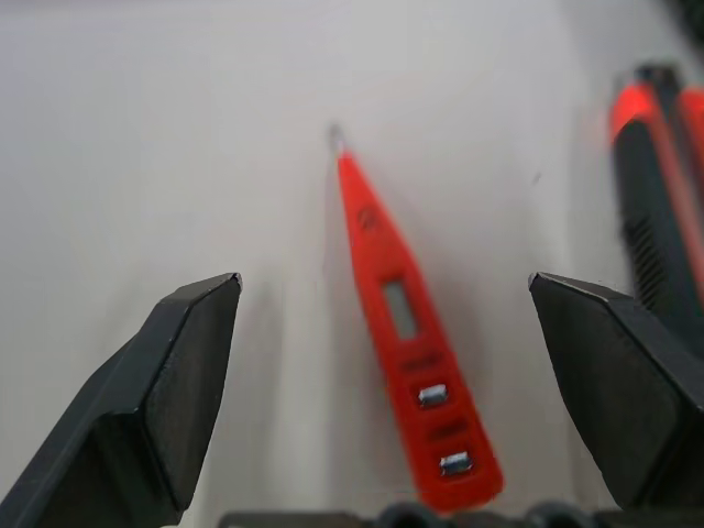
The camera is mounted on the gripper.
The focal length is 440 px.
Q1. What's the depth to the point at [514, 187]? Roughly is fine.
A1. approx. 15 centimeters

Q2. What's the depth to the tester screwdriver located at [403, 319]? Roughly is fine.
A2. approx. 12 centimeters

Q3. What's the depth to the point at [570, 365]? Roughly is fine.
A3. approx. 8 centimeters

